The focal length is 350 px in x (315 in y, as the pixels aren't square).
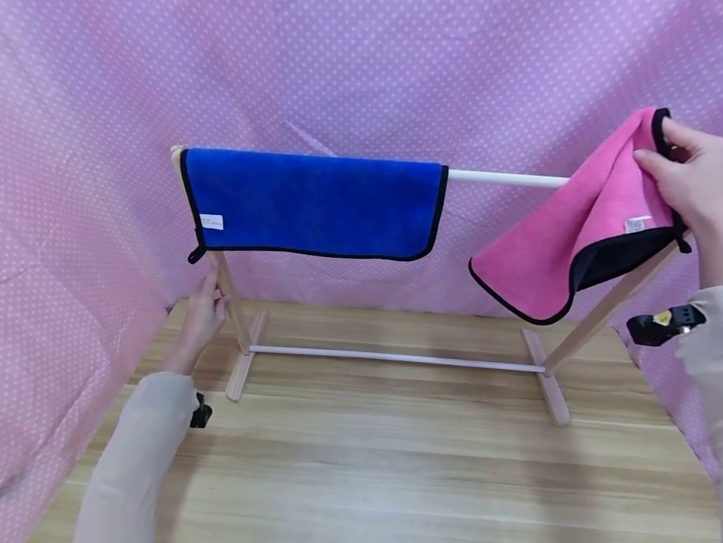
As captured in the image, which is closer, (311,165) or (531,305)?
(311,165)

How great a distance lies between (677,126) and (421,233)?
267mm

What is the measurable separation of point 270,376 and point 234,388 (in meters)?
0.067

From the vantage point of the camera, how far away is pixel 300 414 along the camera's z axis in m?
0.604

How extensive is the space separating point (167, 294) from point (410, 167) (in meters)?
0.640

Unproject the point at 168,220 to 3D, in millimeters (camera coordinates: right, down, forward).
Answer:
(-352, -104, 630)

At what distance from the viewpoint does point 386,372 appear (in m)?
0.682

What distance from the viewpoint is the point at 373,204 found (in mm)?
404

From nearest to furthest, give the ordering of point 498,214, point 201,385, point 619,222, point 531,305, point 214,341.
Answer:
point 619,222
point 531,305
point 498,214
point 201,385
point 214,341

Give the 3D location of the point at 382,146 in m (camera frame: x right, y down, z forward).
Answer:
(0.030, -0.201, 0.506)

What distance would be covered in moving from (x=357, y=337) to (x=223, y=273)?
0.335 meters

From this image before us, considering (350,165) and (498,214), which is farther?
(498,214)

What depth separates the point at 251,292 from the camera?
796 millimetres

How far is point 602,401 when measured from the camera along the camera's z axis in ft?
2.166

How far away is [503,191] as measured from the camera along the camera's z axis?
53.5 centimetres

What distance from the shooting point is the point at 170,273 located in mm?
719

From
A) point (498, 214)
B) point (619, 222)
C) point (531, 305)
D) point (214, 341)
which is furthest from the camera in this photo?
point (214, 341)

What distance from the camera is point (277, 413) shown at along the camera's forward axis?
1.975ft

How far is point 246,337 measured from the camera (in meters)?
0.660

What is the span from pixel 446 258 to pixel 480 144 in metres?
0.230

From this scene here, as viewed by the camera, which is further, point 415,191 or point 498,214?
point 498,214

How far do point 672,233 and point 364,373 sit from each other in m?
0.514

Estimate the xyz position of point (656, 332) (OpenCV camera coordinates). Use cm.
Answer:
(27.6, 6.3, 33.3)
